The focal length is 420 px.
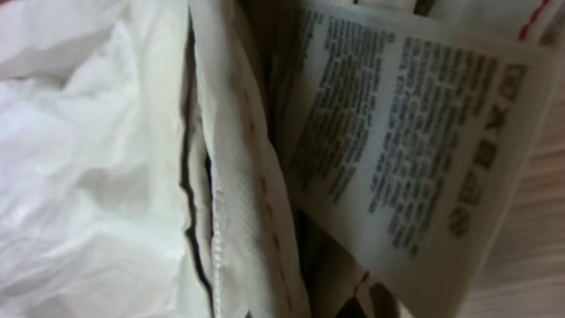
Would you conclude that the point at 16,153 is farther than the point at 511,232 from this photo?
Yes

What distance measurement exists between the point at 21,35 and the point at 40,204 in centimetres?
13.7

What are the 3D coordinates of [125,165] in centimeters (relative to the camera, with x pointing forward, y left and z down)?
(33.1, 12.0, 0.5)

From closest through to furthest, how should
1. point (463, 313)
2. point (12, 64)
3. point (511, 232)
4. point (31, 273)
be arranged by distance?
point (511, 232), point (463, 313), point (12, 64), point (31, 273)

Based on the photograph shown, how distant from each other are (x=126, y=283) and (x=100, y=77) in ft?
0.54

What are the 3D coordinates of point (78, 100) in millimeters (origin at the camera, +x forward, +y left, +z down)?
(330, 155, -45)

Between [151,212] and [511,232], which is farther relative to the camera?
[151,212]

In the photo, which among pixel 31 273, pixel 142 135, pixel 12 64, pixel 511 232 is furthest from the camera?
pixel 31 273

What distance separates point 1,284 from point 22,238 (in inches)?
1.94

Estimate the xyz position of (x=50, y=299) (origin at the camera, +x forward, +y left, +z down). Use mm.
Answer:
(375, 200, 121)

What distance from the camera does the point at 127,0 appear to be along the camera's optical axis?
296 mm

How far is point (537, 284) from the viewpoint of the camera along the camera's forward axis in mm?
248

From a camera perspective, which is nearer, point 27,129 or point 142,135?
point 142,135

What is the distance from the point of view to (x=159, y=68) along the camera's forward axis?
295 mm

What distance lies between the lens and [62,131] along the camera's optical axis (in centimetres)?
34.3

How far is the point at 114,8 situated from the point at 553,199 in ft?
1.03

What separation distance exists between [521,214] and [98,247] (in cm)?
31.5

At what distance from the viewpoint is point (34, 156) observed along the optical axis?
0.36m

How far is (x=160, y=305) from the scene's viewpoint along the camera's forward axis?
33.8 cm

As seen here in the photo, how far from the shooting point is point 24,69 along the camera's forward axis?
0.35 metres

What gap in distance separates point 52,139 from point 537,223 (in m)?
0.36

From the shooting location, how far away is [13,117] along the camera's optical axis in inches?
13.97

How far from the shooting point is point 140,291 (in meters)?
0.34
